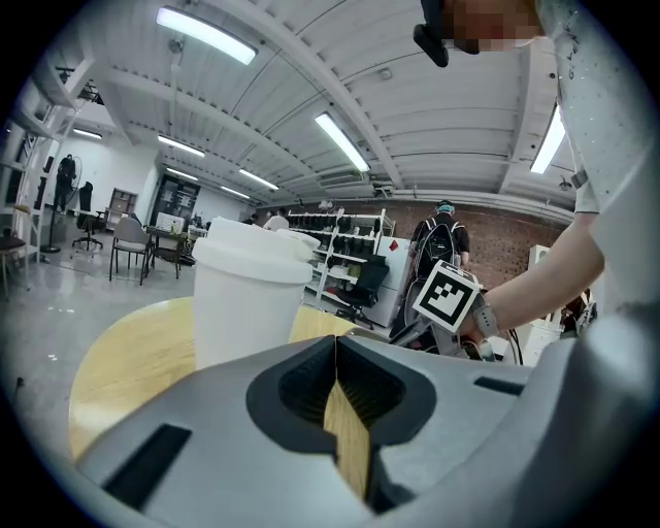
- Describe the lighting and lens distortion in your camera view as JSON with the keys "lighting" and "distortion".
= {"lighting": "bright, from overhead ceiling lights", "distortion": "strong fisheye with dark corners"}
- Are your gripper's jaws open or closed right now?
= Closed, or nearly so
- The point at (x=378, y=125) and the white lidded cup at (x=248, y=289): distance, in m? No need to be exact. Digits only.
= 2.7
- I want to know how far the point at (x=378, y=125) is from the camera. Report lengths in m. No need to be exact. Digits only.
= 1.8
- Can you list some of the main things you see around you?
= White container, round wooden table, chairs, shelves, people
- Are the camera and the point at (x=249, y=149) more than 7 metres apart? Reply YES or NO.
= NO
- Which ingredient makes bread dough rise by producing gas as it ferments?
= Yeast
- Quick one: depth of the point at (x=361, y=231), in m? No need to be exact. Digits only.
= 3.2
